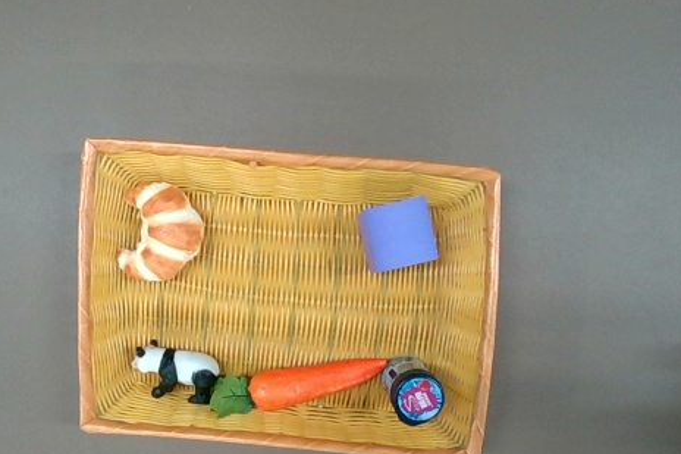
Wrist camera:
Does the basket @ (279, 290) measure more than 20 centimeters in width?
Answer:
yes
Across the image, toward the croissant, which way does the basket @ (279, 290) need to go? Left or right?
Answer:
left
